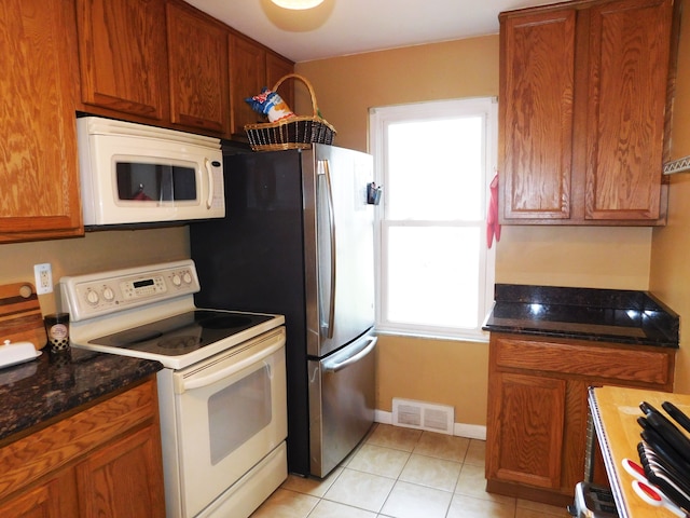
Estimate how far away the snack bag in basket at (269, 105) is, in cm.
247.5
